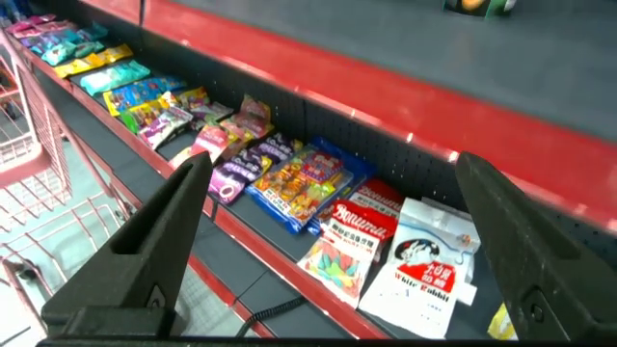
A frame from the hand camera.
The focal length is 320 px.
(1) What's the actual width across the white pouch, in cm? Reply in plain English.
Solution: The real width of the white pouch is roughly 14.7 centimeters.
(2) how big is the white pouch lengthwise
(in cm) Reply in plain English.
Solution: The length of the white pouch is about 22.3 centimeters.
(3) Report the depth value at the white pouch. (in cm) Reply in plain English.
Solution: From the lens, the white pouch is about 52.6 centimeters away.
